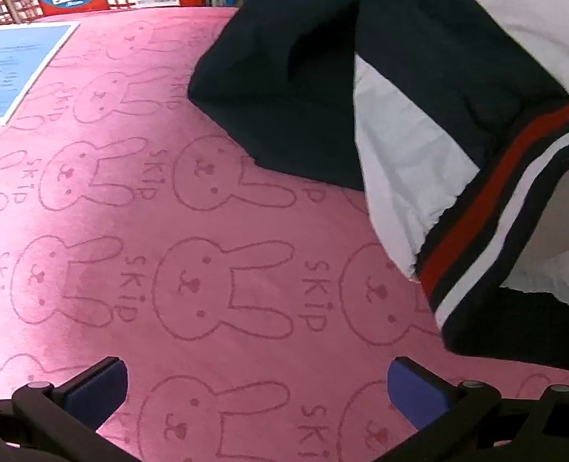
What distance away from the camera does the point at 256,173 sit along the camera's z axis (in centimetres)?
31.0

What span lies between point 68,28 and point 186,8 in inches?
6.06

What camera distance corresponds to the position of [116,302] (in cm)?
26.1

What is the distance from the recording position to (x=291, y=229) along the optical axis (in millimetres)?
289

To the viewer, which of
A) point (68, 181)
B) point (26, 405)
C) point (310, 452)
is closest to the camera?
point (26, 405)

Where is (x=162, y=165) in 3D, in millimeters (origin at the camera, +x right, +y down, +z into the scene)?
(-97, -53, 311)

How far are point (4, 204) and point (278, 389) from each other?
0.278 metres

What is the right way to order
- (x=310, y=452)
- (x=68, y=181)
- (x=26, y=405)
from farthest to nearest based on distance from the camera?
(x=68, y=181) > (x=310, y=452) > (x=26, y=405)

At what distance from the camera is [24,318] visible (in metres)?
0.250

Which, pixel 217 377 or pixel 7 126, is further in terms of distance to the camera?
pixel 7 126

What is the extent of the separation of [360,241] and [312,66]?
0.509ft

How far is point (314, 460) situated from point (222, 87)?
0.931 ft

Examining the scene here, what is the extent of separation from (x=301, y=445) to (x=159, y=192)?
0.686 ft

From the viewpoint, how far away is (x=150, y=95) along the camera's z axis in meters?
0.347

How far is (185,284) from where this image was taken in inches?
10.57

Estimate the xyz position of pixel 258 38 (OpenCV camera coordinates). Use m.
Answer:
(-0.020, -0.164, 0.313)

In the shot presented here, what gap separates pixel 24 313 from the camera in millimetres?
252

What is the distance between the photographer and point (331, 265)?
0.278 m

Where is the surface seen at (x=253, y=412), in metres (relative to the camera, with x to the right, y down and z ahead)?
(-0.019, 0.113, 0.233)

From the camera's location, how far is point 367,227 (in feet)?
0.957

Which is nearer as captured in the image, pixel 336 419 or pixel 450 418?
pixel 450 418

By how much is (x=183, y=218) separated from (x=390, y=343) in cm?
17.1

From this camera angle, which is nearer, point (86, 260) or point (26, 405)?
point (26, 405)
